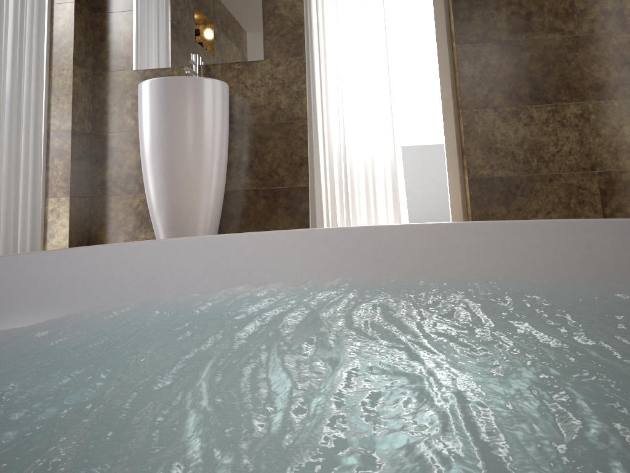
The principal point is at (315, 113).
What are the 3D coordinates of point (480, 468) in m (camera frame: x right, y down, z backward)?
(0.13, 0.27, -0.41)

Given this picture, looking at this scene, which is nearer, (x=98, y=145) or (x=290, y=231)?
(x=290, y=231)

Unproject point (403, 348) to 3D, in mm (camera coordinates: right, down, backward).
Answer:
(122, 322, -730)

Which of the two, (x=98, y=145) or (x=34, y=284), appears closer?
(x=34, y=284)

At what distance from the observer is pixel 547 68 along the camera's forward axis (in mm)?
2786

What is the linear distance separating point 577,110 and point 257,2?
5.94 feet

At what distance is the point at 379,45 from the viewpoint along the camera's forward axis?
9.53 feet

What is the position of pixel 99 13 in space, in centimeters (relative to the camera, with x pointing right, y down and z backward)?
(-127, -59, -314)

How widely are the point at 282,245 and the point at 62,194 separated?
6.13 feet

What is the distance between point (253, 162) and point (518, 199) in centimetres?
140

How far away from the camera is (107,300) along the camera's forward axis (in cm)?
112

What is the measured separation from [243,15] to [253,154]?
2.61 feet

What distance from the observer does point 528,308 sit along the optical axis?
3.13 feet

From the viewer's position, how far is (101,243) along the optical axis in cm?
294

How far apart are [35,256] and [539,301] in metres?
1.00

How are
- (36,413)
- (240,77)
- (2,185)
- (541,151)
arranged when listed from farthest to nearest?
(240,77) → (541,151) → (2,185) → (36,413)

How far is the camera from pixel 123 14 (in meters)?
3.13

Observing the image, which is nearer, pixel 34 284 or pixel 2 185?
pixel 34 284

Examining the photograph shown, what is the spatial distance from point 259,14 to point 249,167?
0.86 meters

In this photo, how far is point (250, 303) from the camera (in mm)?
1070

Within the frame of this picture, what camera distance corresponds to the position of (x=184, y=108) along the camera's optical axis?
254 centimetres

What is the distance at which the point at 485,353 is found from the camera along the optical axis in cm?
70

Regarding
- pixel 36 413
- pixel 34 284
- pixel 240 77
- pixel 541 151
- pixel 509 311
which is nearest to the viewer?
pixel 36 413
